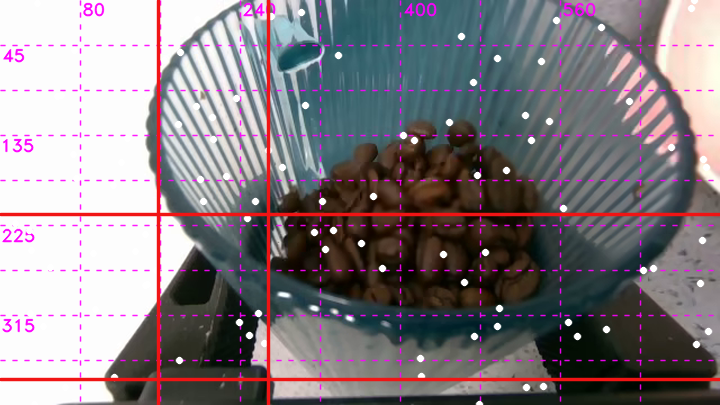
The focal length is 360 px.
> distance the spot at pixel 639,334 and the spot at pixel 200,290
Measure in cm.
Around 9.1 cm
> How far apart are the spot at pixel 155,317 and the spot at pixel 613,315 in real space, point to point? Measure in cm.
Around 9.3 cm
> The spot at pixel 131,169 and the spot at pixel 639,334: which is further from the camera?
The spot at pixel 131,169
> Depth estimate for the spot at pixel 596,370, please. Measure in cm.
Around 7.3 cm
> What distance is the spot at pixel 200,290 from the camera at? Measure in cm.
Around 8.2 cm
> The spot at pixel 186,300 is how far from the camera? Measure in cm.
Around 7.9 cm
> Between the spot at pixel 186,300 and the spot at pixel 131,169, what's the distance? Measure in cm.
Around 29.2 cm
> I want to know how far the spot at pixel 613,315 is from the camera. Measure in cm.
Around 7.4 cm
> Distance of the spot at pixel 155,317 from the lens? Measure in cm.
Around 7.3 cm
